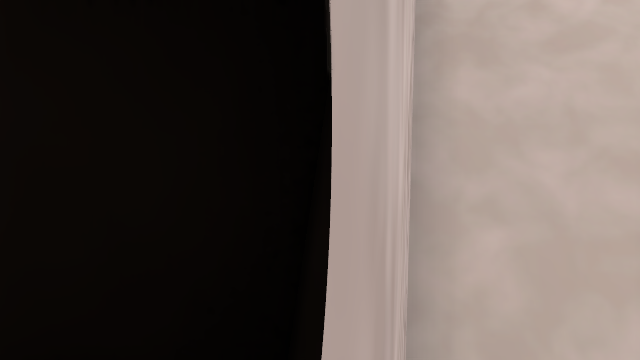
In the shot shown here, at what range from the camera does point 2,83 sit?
0.096 meters

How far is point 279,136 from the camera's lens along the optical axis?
0.292 meters

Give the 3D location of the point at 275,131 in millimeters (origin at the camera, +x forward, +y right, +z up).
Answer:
(284, -27, 29)

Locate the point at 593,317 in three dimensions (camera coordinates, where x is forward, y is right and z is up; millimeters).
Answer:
(306, 179, -90)

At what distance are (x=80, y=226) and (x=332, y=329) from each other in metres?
0.116

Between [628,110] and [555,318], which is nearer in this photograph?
[555,318]

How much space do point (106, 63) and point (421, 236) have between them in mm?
274

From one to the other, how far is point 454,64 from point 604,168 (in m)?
0.157

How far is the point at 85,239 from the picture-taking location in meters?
0.122

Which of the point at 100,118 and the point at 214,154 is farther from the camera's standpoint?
the point at 214,154

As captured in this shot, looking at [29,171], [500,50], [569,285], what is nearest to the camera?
[29,171]

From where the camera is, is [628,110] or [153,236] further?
[628,110]

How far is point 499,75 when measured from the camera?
424 mm

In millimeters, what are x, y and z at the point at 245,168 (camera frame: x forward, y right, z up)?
(235, -37, 6)

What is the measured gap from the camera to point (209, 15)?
7.51 inches

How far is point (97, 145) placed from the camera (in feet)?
0.411

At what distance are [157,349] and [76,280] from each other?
0.050 metres

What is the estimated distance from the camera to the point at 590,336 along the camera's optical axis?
11.83 inches

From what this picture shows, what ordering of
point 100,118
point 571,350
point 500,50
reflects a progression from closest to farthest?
point 100,118 < point 571,350 < point 500,50

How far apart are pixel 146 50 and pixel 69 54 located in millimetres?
35

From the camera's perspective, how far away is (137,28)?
0.466 feet

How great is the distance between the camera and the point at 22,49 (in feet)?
0.331

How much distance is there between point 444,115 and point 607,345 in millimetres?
211
